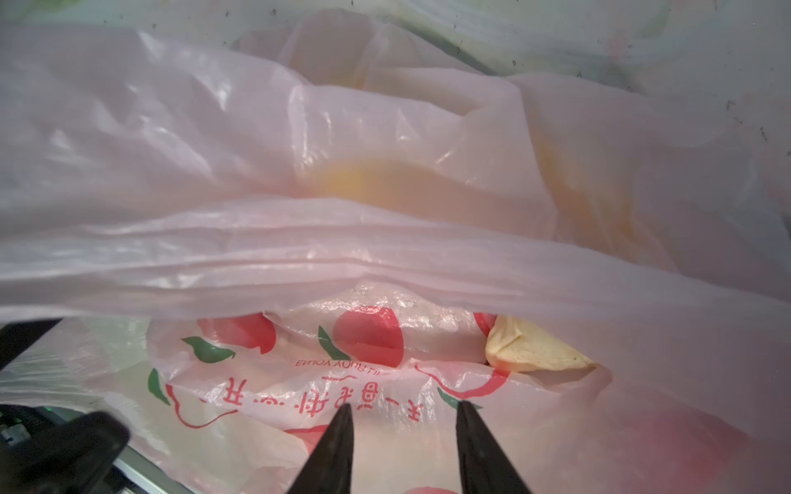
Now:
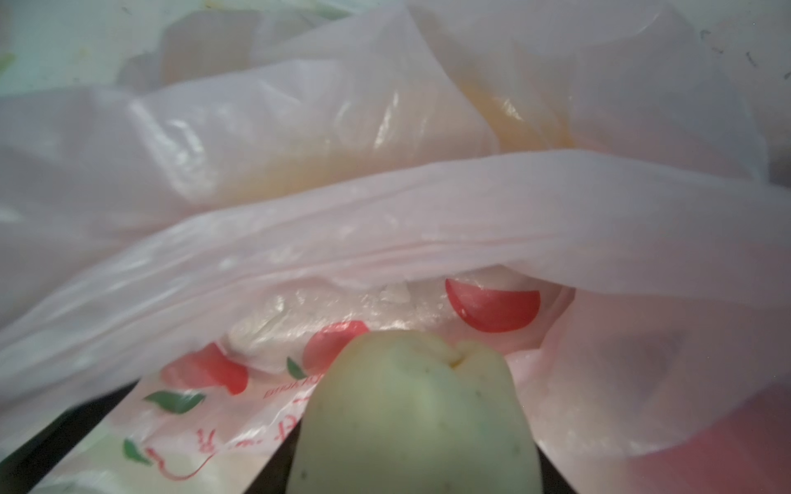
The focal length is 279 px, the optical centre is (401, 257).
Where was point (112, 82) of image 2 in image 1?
[193, 35]
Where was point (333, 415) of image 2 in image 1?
moved
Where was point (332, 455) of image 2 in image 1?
moved
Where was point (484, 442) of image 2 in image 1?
moved
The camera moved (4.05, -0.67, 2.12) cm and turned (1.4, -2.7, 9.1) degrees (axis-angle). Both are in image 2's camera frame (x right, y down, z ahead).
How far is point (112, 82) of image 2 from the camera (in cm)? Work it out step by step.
In image 1: (193, 35)
Lens distortion: small, but non-square pixels can throw off triangulation
Depth ≈ 20.8 cm
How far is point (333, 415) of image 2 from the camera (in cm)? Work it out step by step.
In image 1: it moved, so can't triangulate
Depth ≈ 6.8 cm
